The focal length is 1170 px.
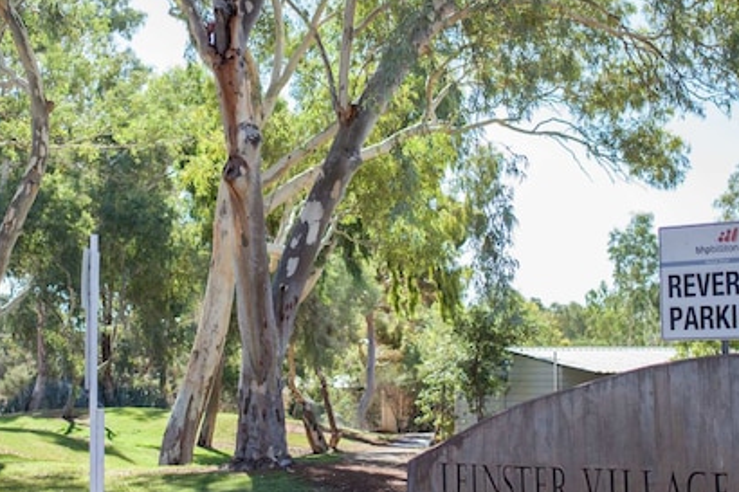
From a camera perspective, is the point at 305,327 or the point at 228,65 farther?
the point at 305,327

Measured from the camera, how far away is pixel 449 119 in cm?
1899

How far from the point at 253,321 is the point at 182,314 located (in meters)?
32.3

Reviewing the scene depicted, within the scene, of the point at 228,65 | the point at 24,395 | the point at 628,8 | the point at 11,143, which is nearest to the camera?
the point at 228,65

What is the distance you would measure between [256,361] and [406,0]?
5.35 meters

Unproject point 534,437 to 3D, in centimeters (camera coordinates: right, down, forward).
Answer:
(139, 162, 1007)

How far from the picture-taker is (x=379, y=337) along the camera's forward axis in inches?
2206

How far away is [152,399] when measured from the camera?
59704mm

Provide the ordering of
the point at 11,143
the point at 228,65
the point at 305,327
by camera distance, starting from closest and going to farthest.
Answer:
the point at 228,65, the point at 11,143, the point at 305,327

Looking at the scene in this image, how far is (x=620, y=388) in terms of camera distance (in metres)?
9.81

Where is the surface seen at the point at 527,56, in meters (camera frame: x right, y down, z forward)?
(2.38, -2.87, 17.98)

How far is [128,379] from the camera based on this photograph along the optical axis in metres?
62.1

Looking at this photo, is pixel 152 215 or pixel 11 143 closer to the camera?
pixel 11 143

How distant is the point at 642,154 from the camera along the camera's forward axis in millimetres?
19262

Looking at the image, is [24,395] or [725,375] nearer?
[725,375]

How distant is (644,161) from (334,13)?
5690 mm

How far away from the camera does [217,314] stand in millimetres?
19545

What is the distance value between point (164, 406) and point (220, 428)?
12.3 m

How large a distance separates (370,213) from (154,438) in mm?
15589

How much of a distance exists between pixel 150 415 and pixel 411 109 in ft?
85.9

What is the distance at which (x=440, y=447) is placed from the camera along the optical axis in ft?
34.2

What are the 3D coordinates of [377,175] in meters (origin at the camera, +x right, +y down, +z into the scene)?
(0.15, -1.37, 23.01)

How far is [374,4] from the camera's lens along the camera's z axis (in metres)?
19.0
